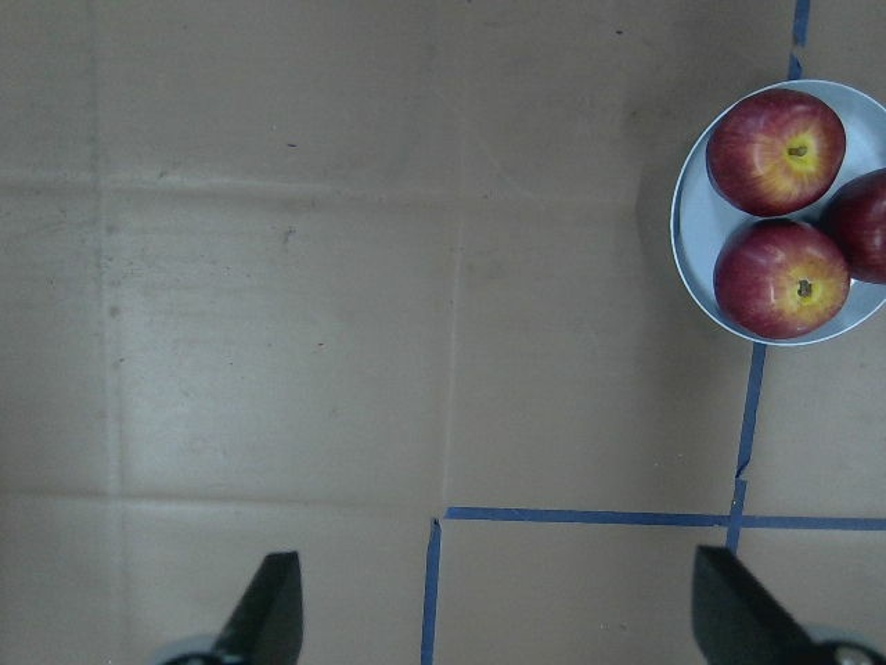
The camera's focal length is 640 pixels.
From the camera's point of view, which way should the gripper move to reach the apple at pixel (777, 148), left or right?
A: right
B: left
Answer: A
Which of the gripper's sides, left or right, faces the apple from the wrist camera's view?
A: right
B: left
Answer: A
